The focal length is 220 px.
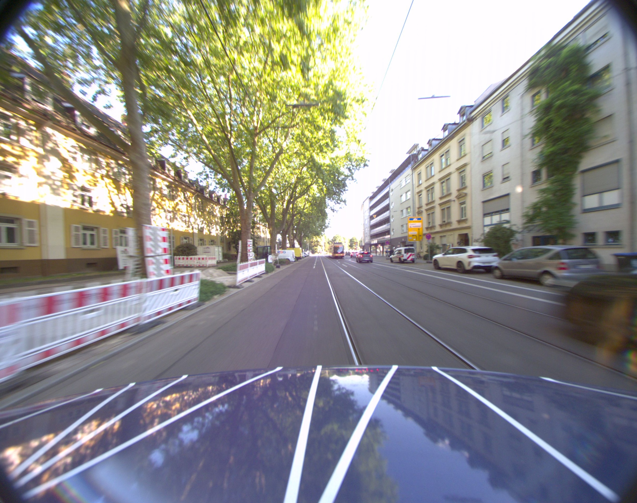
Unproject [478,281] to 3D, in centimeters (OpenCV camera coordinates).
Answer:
(780, 134, 1096)

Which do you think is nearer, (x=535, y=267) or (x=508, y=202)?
(x=535, y=267)

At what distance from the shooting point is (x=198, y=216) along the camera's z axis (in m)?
32.7

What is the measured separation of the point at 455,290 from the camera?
846 centimetres

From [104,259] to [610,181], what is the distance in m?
33.3

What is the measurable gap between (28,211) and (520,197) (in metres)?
32.8

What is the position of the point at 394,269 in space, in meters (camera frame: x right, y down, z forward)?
(6.03, 1.22, 18.04)

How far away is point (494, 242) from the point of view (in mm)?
16616

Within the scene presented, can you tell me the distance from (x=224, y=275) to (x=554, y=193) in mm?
22321

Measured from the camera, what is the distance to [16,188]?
505 inches

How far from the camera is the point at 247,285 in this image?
11.8 metres

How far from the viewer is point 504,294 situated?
305 inches

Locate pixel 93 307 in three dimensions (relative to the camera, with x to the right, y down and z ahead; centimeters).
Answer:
(-381, 90, 377)

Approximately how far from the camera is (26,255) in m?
13.1

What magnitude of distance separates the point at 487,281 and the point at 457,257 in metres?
3.21

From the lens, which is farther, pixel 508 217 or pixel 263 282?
pixel 508 217

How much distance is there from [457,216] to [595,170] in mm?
12643

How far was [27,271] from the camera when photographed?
42.7ft

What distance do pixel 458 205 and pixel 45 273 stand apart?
1367 inches

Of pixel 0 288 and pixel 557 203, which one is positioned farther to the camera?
pixel 557 203

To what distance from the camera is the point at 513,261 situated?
10.2 meters

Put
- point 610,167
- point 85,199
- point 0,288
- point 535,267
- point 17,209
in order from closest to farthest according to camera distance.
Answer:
point 535,267 → point 0,288 → point 610,167 → point 17,209 → point 85,199

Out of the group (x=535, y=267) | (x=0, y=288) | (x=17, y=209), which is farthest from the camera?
(x=17, y=209)
